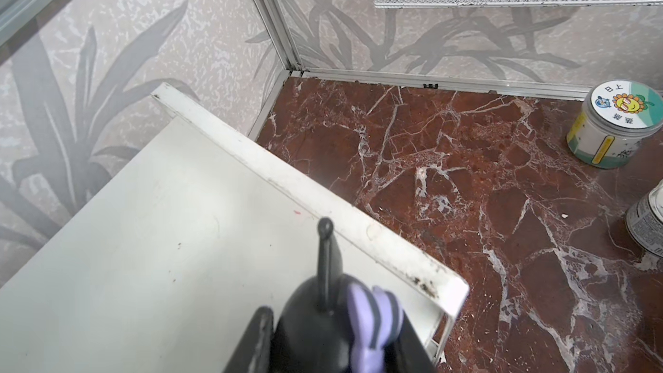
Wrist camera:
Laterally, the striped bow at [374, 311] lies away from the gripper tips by 1 centimetre right.
